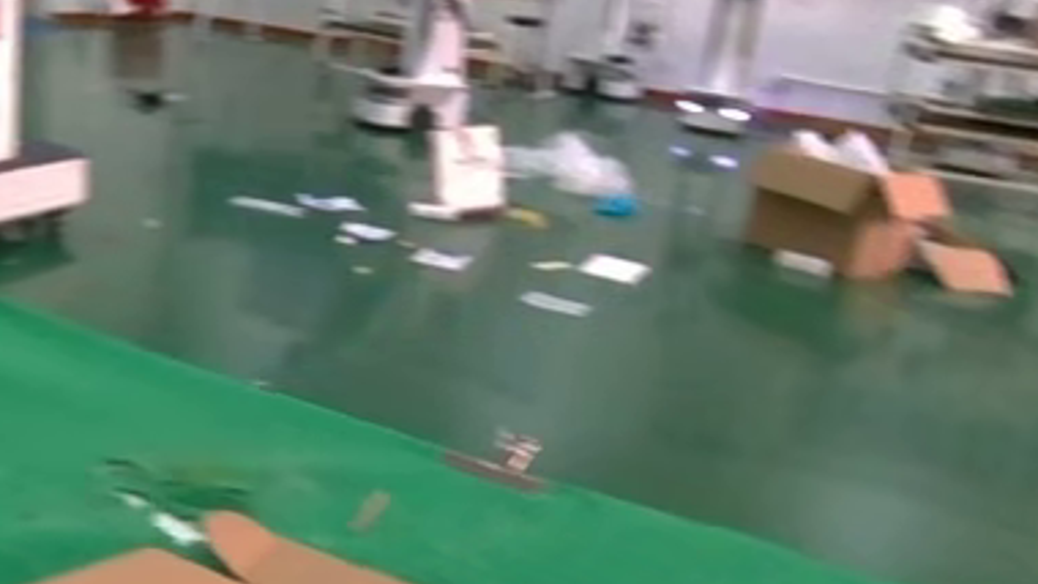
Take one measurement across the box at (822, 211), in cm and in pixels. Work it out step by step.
Actual span ≈ 57.1 cm
Endpoints: (755, 197), (915, 232)
Span in the image = sqrt((915 - 755)^2 + (232 - 197)^2) = 164 px
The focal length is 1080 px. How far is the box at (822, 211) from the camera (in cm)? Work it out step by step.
Depth = focal length * actual span / span in the image = 1080 * 57.1 / 164 = 376.0 cm
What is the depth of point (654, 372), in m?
2.922
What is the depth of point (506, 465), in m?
0.740
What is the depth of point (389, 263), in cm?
343.6
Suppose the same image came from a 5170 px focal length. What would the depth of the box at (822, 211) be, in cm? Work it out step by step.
Depth = focal length * actual span / span in the image = 5170 * 57.1 / 164 = 1800.0 cm
